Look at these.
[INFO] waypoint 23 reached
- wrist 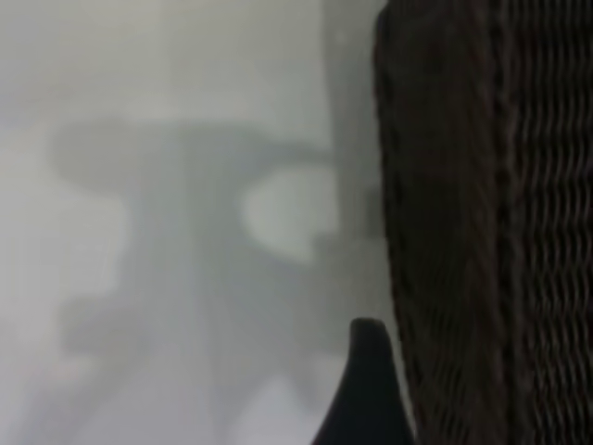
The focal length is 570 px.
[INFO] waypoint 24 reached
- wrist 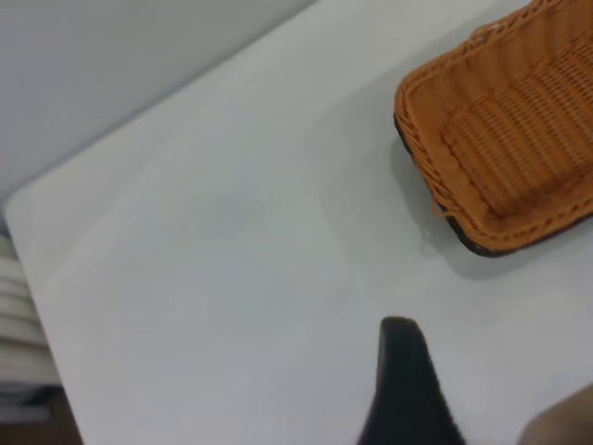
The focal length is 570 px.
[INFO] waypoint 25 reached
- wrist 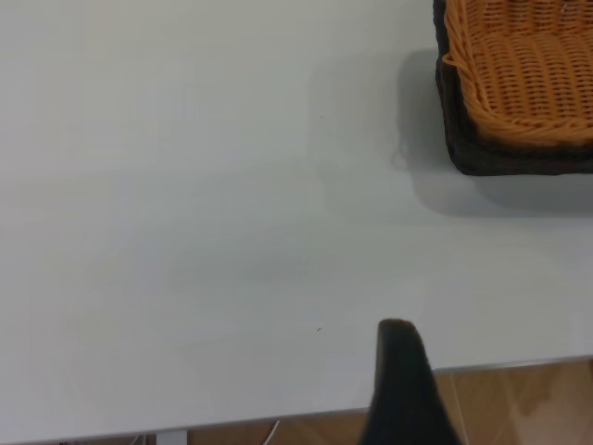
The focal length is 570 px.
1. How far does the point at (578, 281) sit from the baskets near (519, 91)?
182 mm.
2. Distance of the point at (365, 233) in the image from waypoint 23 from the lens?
276 mm.
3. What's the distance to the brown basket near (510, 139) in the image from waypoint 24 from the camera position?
610 mm.
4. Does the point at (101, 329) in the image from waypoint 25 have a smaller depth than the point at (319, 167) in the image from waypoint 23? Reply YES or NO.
NO.
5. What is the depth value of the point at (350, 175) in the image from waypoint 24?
687 mm.
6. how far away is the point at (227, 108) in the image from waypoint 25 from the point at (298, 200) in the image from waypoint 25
126 mm.
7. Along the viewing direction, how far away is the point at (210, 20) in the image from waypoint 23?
255 mm.
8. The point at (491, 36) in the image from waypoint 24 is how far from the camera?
583 mm.
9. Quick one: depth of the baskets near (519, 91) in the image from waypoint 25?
538 mm.
